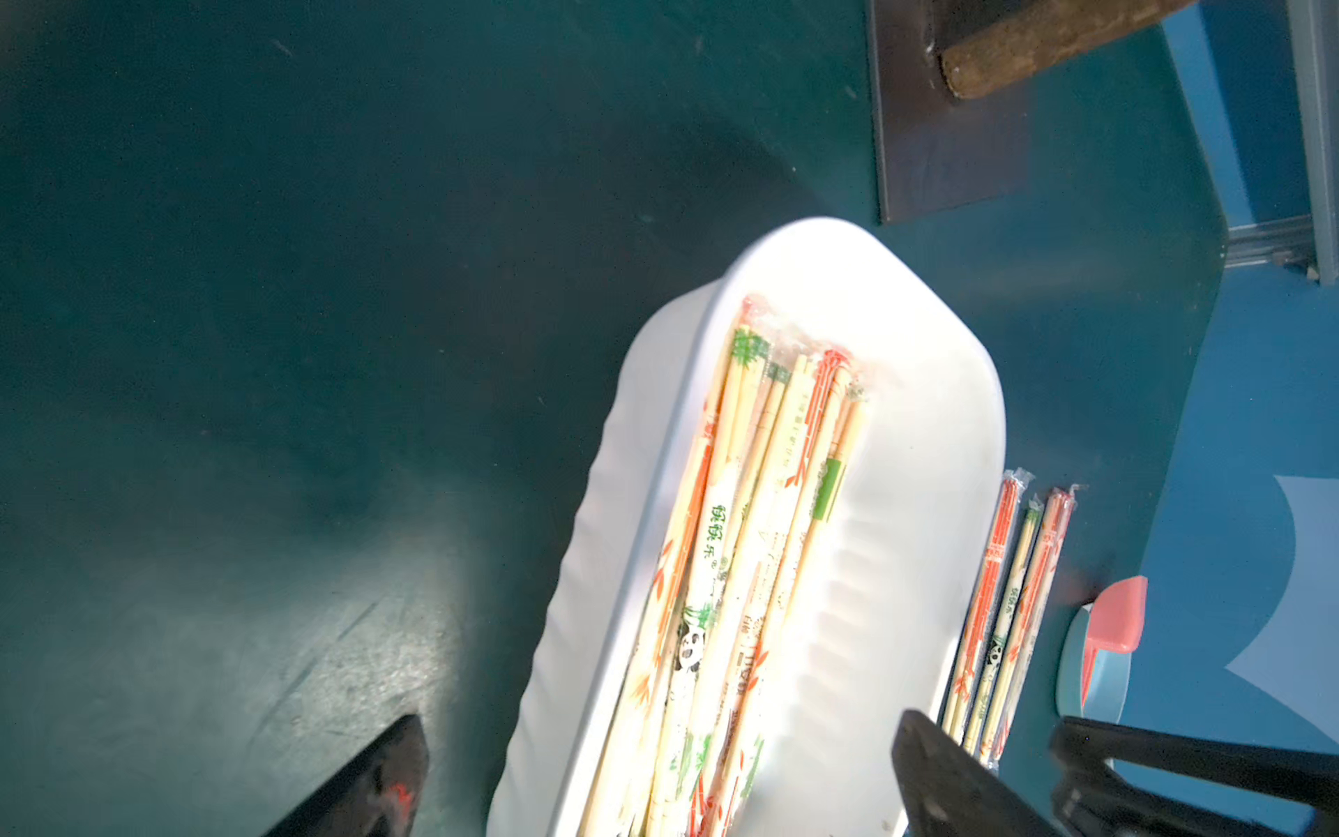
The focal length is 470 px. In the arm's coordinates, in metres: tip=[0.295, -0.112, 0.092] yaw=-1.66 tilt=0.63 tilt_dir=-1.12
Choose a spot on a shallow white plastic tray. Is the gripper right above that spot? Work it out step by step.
Shallow white plastic tray: at (872, 658)
Where the gripper would land: (627, 661)
Error right in the image ≈ 0.132 m
Error up in the image ≈ -0.057 m
Image right, in the arm's axes = (cos(yaw), sin(yaw)) = (cos(-1.66), sin(-1.66)) = (-0.089, -0.996)
Image up, in the arm's axes = (-sin(yaw), cos(yaw)) = (0.996, -0.089)
Move = error right × image right + error up × image up = 0.132 × (-0.089, -0.996) + (-0.057) × (0.996, -0.089) = (-0.069, -0.126) m
Target = tip + move = (0.295, -0.112) + (-0.069, -0.126) = (0.226, -0.238) m
Distance to move = √((-0.069)² + (-0.126)²) = 0.144 m
Lined up (within 0.02 m)? 0.144 ≥ 0.02, so no
